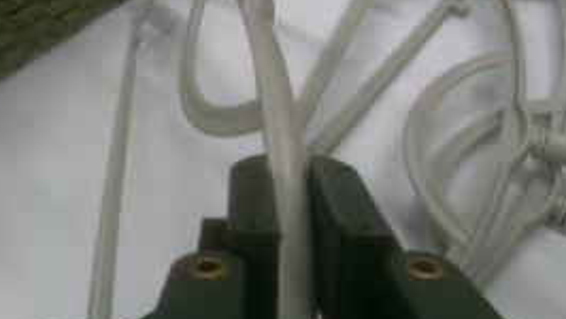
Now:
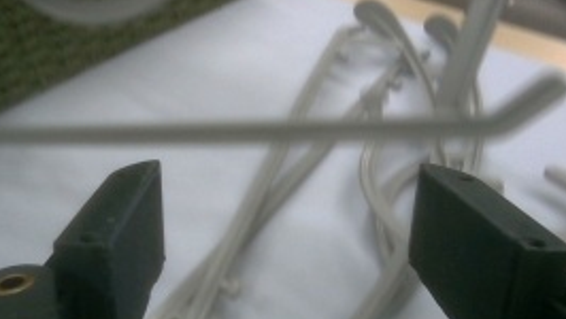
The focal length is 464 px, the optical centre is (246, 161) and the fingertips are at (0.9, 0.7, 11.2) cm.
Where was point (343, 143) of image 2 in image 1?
[386, 98]
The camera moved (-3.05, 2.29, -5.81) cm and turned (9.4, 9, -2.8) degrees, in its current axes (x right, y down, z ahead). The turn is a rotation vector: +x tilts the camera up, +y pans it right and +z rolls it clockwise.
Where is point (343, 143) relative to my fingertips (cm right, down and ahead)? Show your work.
In image 1: (386, 98)
Lens distortion: small
Corrected for the turn = (386, 98) rotated by (-9.4, -9, 2.8) degrees = (310, 180)
Disparity in y = 180 - 143 = 37 px
Pixels from centre = 180 - 161 = 19 px
Depth = (focal length · move down - pixels from centre · move ahead) / disparity = (464 · 2.29 - 19 · (-5.81)) / 37 = (1062.56 - (-110.39)) / 37 = 1172.95 / 37 = 31.7 cm
Right of the camera = (x - centre x) · depth / focal length = (343 - 246) · 31.7 / 464 = 6.6 cm
Down from the camera = (y - centre y) · depth / focal length = (143 - 161) · 31.7 / 464 = -1.2 cm
Offset = (right, down, depth) - fingertips = (6.6, -1.2, 31.7) - (0.9, 0.7, 11.2) = (5.7, -1.9, 20.5) cm
Would the fingertips close on that exact spot? no
